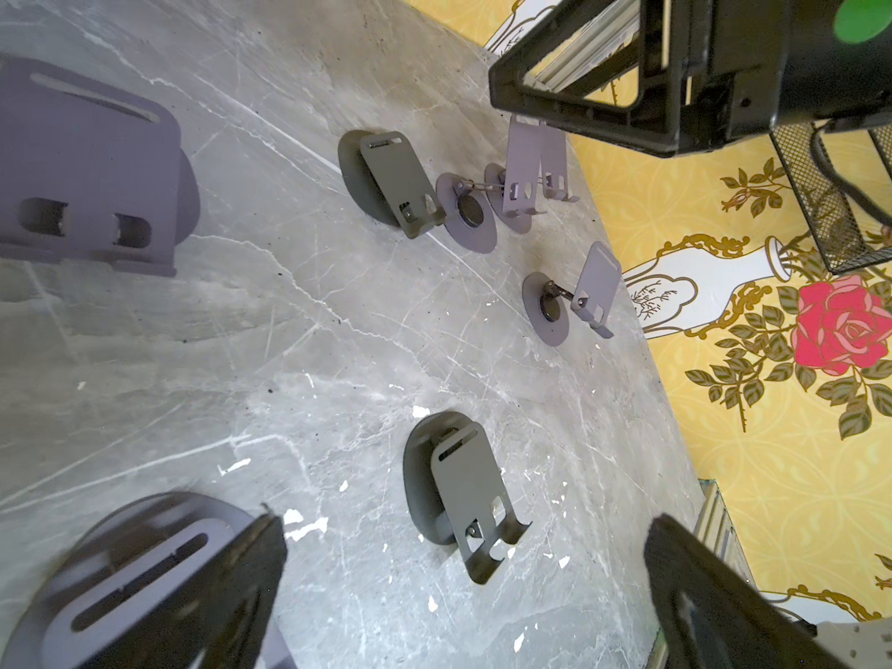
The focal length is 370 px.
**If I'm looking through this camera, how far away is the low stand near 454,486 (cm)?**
About 24.9cm.

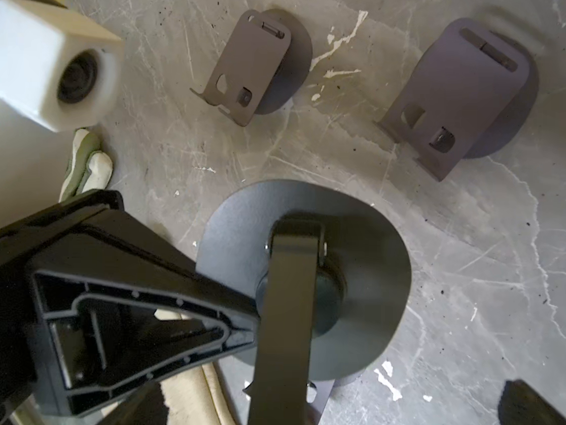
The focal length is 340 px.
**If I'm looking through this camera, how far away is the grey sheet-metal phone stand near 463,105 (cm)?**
About 21.5cm.

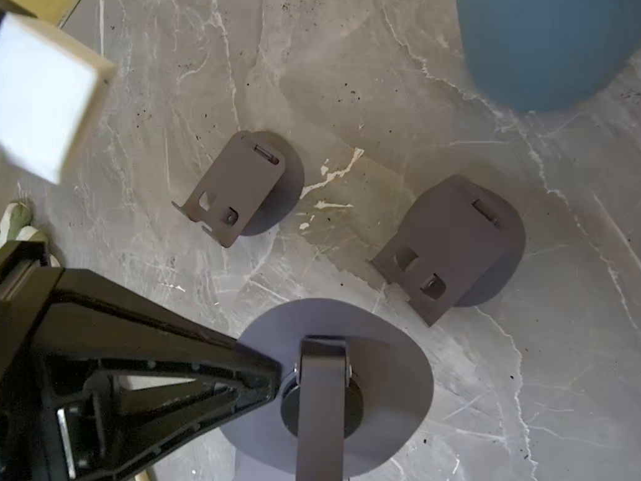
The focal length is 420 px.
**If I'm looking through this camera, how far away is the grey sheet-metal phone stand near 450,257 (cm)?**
About 27.8cm.

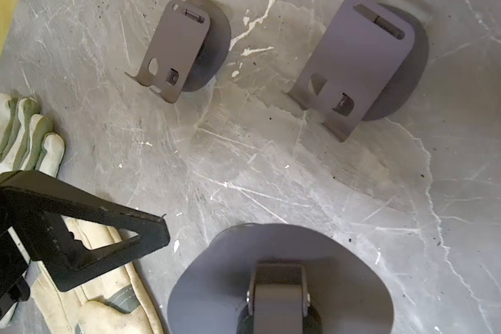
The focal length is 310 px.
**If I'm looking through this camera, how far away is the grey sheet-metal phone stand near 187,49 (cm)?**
About 28.0cm.

